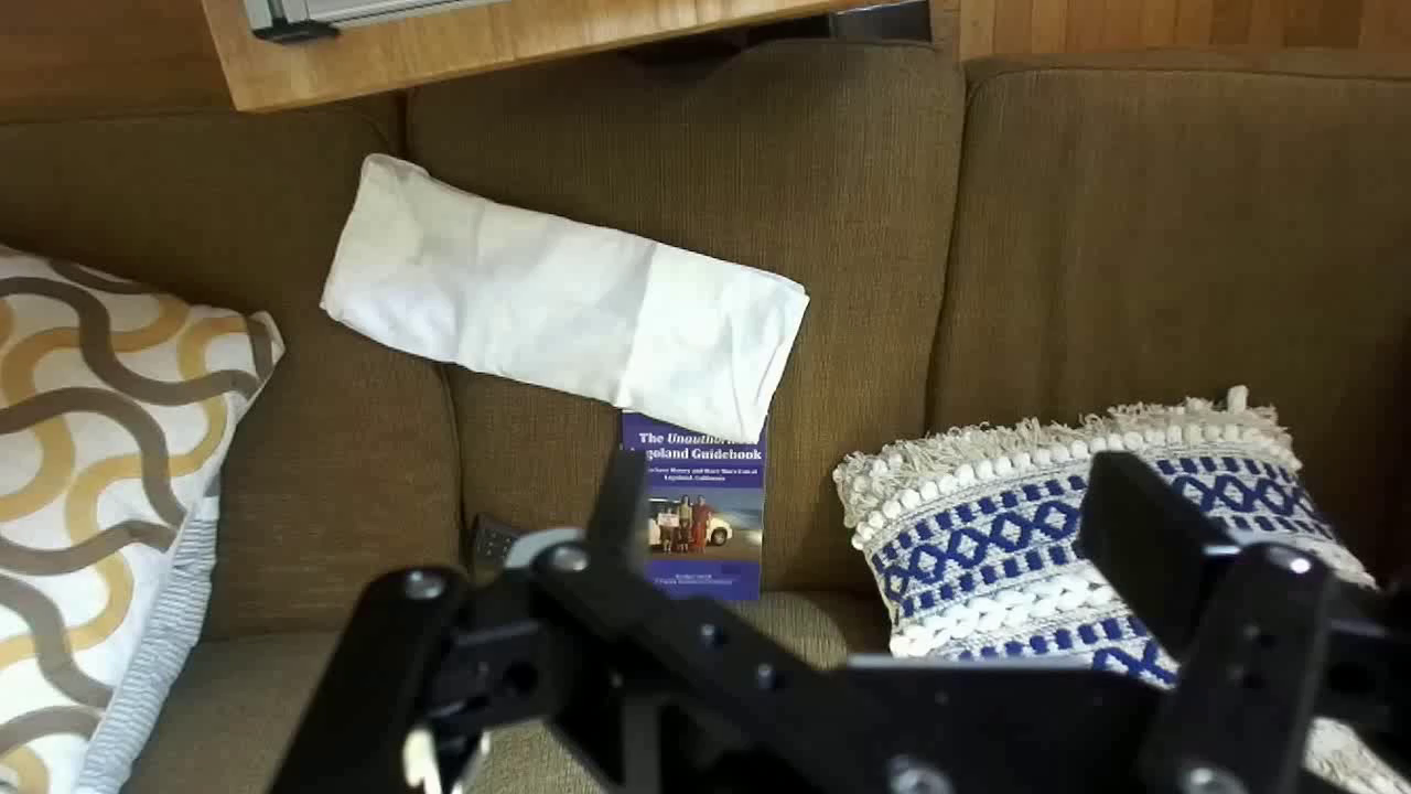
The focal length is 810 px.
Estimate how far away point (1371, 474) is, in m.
0.86
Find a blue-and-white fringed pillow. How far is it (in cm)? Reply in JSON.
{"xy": [981, 540], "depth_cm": 76.1}
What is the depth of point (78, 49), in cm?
81.4
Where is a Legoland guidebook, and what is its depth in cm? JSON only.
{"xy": [707, 517], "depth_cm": 89.5}
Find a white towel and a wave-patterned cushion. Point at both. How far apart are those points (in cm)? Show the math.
White towel: pixel (563, 299), depth ≈ 81.1 cm
Wave-patterned cushion: pixel (122, 430), depth ≈ 71.8 cm
Gap across the image ≈ 39.6 cm
Depth gap = 81.1 − 71.8 = 9.3 cm
Distance = √(gap across the image² + depth gap²) = √(39.6² + 9.3²) = 40.7 cm
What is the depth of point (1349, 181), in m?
0.77
